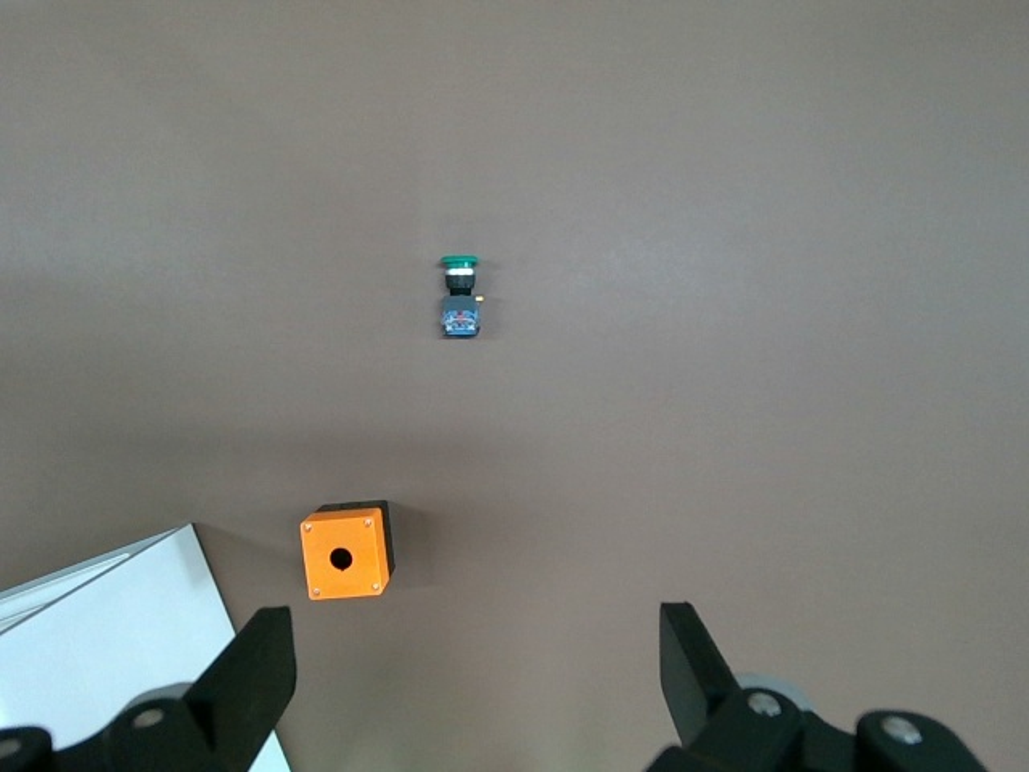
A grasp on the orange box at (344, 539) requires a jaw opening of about 8.6 cm.
